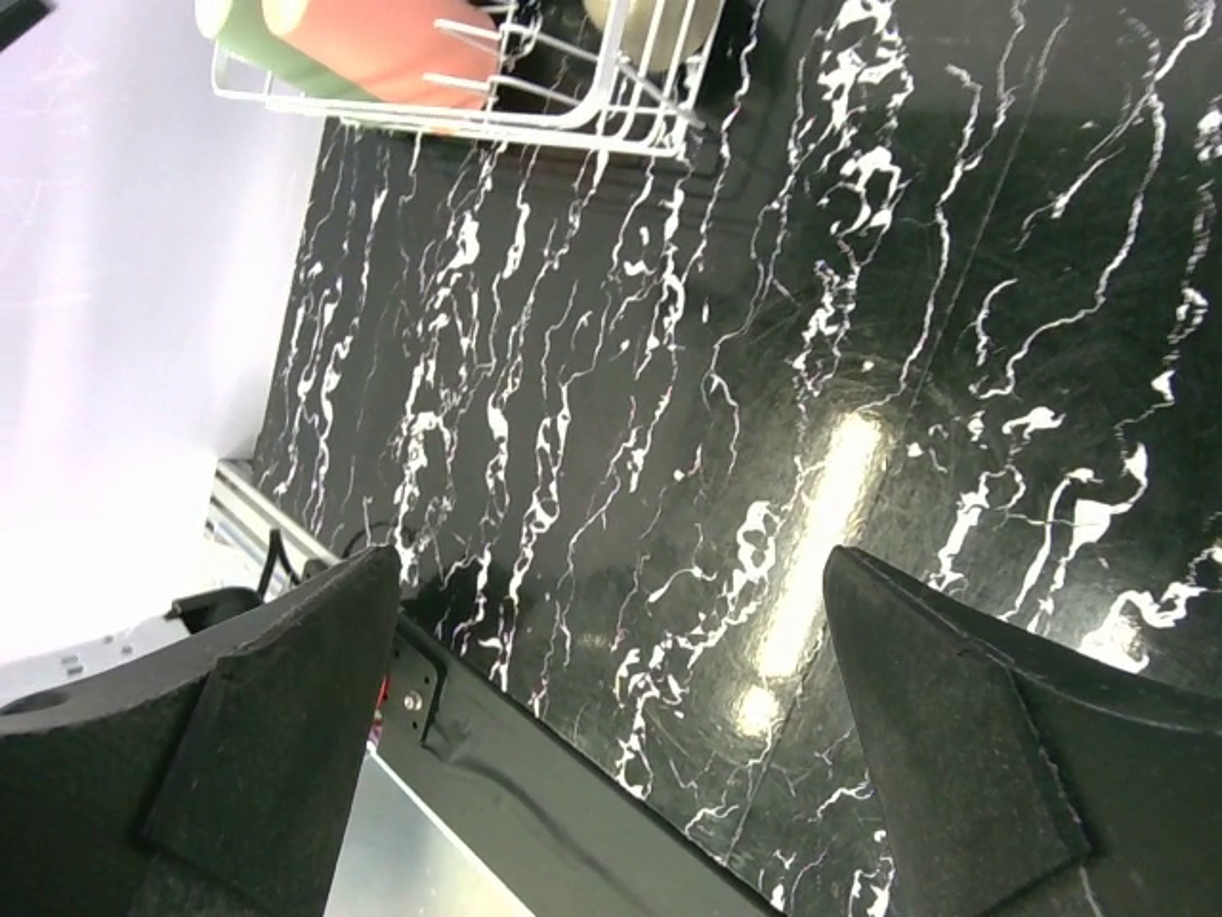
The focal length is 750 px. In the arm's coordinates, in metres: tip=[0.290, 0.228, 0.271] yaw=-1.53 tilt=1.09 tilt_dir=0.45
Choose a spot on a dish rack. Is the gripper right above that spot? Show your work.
Dish rack: pixel (596, 106)
Spot straight below the gripper: (948, 538)
Gap right in the picture: about -0.115 m
Gap up in the picture: about 0.202 m
Picture right, in the arm's axes = (cos(yaw), sin(yaw)) = (cos(-1.53), sin(-1.53)) = (0.041, -0.999)
Picture up, in the arm's axes = (-sin(yaw), cos(yaw)) = (0.999, 0.041)
Move = gap right * picture right + gap up * picture up = -0.115 * (0.041, -0.999) + 0.202 * (0.999, 0.041) = (0.197, 0.123) m
Target = tip + move = (0.290, 0.228) + (0.197, 0.123) = (0.487, 0.351) m
Distance to move = sqrt(0.197^2 + 0.123^2) = 0.232 m
Lined up (within 0.02 m)? 0.232 >= 0.02, so no
